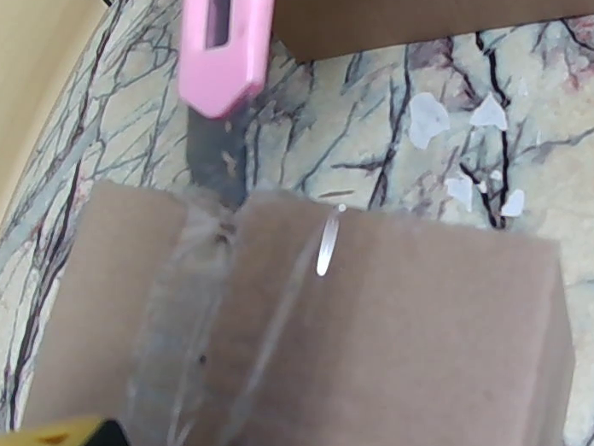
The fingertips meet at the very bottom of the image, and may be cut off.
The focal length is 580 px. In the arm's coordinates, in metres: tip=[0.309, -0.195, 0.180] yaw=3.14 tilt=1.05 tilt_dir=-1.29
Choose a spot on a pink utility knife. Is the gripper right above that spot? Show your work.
Pink utility knife: at (227, 29)
Going straight down, the gripper lands at: (502, 445)
Offset right in the image ≈ -0.024 m
Offset up in the image ≈ 0.095 m
Image right, in the arm's axes = (cos(yaw), sin(yaw)) = (cos(3.14), sin(3.14)) = (-1.000, 0.002)
Image up, in the arm's axes = (-sin(yaw), cos(yaw)) = (-0.002, -1.000)
Move = offset right × image right + offset up × image up = -0.024 × (-1.000, 0.002) + 0.095 × (-0.002, -1.000) = (0.024, -0.095) m
Goal = tip + move = (0.309, -0.195) + (0.024, -0.095) = (0.333, -0.290) m
Distance to move = √(0.024² + (-0.095)²) = 0.098 m
Lined up (within 0.02 m)? 0.098 ≥ 0.02, so no
